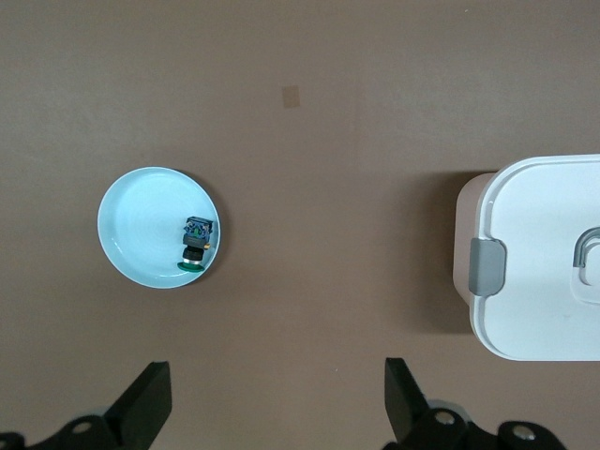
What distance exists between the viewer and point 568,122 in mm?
517

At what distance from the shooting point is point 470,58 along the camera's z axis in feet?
1.659

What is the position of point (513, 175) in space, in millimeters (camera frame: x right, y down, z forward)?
(223, -57, 382)

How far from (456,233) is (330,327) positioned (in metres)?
0.242

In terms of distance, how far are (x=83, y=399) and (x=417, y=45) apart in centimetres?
78.2

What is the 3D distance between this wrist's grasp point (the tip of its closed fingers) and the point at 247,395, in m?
0.507

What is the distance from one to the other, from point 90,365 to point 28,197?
0.293 m

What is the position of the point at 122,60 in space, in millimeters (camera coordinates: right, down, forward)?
(-260, -243, 519)

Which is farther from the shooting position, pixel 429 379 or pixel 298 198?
pixel 429 379

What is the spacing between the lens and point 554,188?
0.384m

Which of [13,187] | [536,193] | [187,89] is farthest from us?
[13,187]

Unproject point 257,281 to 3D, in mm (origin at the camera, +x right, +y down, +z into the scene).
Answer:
(-72, 83, 575)

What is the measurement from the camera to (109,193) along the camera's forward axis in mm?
542

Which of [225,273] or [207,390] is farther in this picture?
[207,390]

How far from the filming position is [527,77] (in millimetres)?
508

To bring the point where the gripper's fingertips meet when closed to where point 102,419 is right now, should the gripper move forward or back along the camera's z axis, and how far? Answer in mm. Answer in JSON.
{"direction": "back", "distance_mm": 55}

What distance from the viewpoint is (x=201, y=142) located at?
537 millimetres

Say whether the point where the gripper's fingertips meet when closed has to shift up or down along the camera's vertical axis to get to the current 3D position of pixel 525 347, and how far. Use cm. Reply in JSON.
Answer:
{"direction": "down", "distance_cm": 7.5}

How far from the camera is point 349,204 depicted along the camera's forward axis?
21.57 inches

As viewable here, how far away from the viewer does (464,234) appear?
471mm

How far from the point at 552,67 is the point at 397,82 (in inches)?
8.51

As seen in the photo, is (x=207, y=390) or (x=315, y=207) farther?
(x=207, y=390)

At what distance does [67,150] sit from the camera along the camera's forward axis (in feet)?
1.791

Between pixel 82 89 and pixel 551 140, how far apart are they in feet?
2.258

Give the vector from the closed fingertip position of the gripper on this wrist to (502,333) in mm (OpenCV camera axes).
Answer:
(240, 58, 251)

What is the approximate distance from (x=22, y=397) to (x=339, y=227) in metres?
0.623

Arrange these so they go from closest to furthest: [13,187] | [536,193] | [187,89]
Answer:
[536,193] → [187,89] → [13,187]
